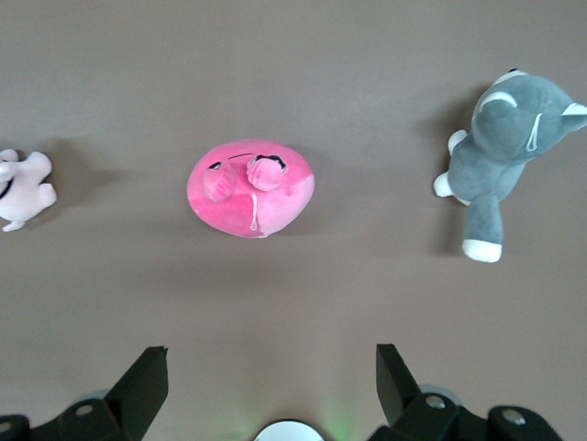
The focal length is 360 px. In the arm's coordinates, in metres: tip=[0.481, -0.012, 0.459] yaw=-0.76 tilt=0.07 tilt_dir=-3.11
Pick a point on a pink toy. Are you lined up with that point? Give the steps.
Pink toy: pixel (249, 186)
Where the gripper would land: (299, 212)
Error right in the picture ≈ -0.061 m
Error up in the picture ≈ 0.055 m
Picture right, in the arm's axes = (cos(yaw), sin(yaw)) = (cos(-0.76), sin(-0.76)) = (0.725, -0.689)
Picture up, in the arm's axes = (-sin(yaw), cos(yaw)) = (0.689, 0.725)
Move = error right × picture right + error up × picture up = -0.061 × (0.725, -0.689) + 0.055 × (0.689, 0.725) = (-0.006, 0.082) m
Goal = tip + move = (0.481, -0.012) + (-0.006, 0.082) = (0.475, 0.070) m
Length of the move = √((-0.006)² + 0.082²) = 0.082 m
Lined up (within 0.02 m)? 0.082 ≥ 0.02, so no
